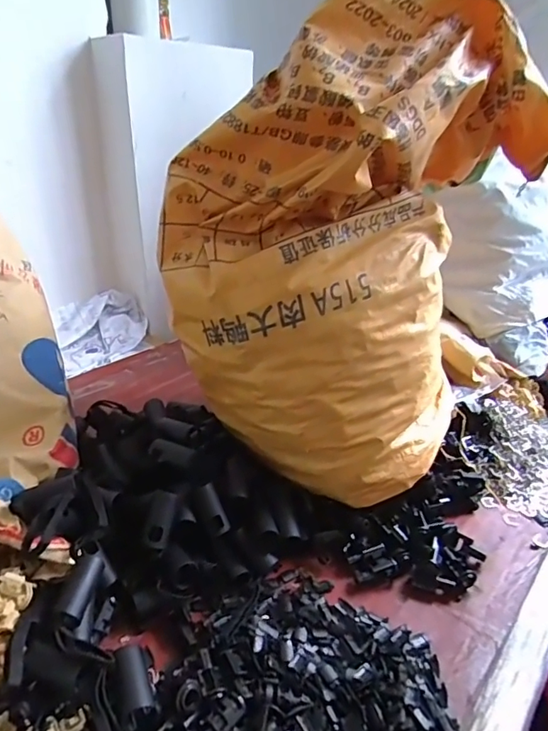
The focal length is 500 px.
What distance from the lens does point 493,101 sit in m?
0.56

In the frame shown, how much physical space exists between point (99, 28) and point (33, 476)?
1.01m

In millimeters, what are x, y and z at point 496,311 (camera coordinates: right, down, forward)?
(459, -111, 1008)

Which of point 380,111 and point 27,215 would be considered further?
point 27,215

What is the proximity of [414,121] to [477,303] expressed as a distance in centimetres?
59.1

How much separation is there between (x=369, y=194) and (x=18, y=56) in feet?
2.87

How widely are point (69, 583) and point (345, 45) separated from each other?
24.88 inches

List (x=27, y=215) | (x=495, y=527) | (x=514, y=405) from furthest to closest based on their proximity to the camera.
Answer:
(x=27, y=215), (x=514, y=405), (x=495, y=527)

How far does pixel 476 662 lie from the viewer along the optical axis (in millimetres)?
529

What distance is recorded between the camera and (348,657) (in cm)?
51.6

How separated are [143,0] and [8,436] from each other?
1.09m

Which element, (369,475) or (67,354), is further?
(67,354)

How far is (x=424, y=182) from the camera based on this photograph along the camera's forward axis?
682 millimetres

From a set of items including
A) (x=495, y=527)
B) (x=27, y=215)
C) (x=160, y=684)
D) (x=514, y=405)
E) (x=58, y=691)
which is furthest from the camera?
(x=27, y=215)

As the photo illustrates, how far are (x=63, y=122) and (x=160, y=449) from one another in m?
0.91

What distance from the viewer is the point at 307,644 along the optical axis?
0.53 meters

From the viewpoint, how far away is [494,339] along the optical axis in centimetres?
99.6

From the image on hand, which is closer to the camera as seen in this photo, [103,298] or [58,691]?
[58,691]

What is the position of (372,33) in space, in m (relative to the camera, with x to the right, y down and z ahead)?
(0.106, -0.359, 0.519)

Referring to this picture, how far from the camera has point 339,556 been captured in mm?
631

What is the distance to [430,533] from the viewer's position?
656 mm

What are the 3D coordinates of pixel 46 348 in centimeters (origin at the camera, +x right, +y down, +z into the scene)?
(-33.9, -2.6, 74.7)

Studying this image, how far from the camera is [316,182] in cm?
53.0
